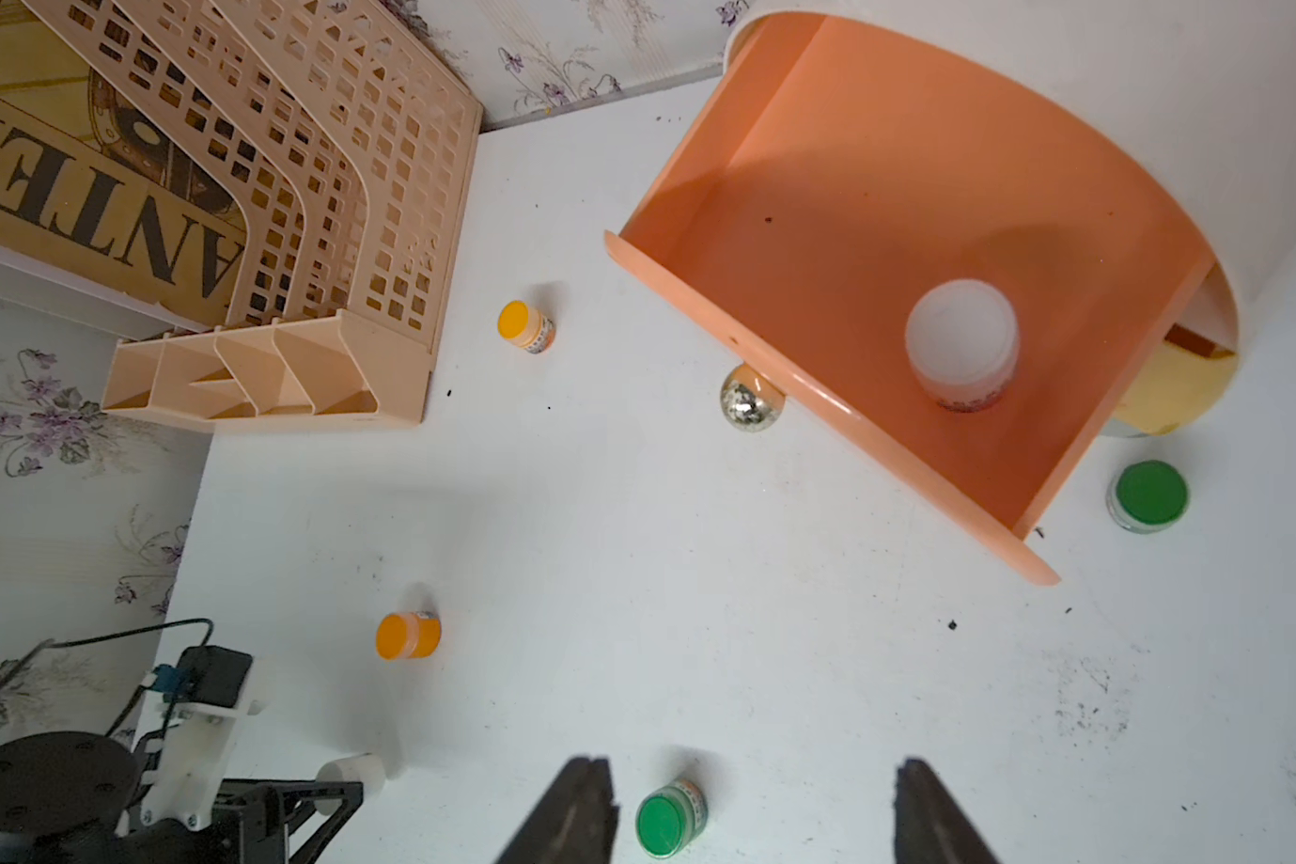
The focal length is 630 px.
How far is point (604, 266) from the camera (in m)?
0.535
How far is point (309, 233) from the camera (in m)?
0.562
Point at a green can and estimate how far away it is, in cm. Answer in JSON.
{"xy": [674, 814], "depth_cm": 37.1}
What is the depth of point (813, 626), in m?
0.399
